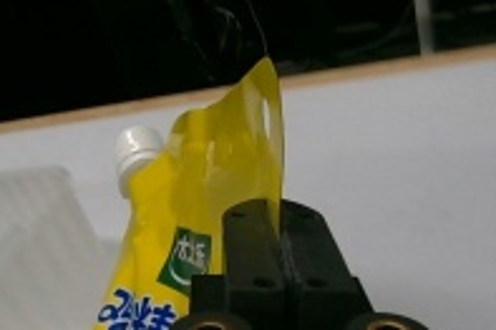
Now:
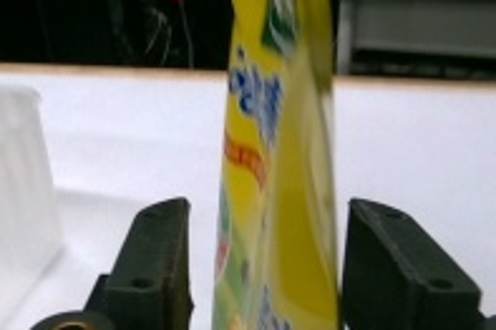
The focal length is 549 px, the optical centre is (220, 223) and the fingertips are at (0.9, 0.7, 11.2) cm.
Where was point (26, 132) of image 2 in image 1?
[67, 203]
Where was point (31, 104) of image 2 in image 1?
[63, 181]
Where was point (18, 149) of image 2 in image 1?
[66, 217]
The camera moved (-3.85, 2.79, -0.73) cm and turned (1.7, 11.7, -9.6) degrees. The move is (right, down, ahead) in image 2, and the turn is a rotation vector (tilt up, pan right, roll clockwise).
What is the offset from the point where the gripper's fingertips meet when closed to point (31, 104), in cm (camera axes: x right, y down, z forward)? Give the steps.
Match in image 1: (63, 181)
Lens distortion: small
Without the rotation = (63, 181) rotated by (-1.7, -11.7, 9.6) degrees = (-58, 157)
Shift in x = -58 - 31 = -89 px
Pixels from centre = -58 - 220 = -278 px
Depth = (focal length * move right - pixels from centre * move ahead) / shift = (549 * (-3.85) - (-278) * (-0.73)) / (-89) = (-2113.65 - 202.94) / (-89) = -2316.59 / (-89) = 26.0 cm
Right of the camera = (x - centre x) * depth / focal length = (31 - 220) * 26.0 / 549 = -9.0 cm
Down from the camera = (y - centre y) * depth / focal length = (104 - 223) * 26.0 / 549 = -5.6 cm
Offset = (right, down, depth) - fingertips = (-9.0, -5.6, 26.0) - (0.9, 0.7, 11.2) = (-9.9, -6.3, 14.8) cm
Is that point where the fingertips would close? no
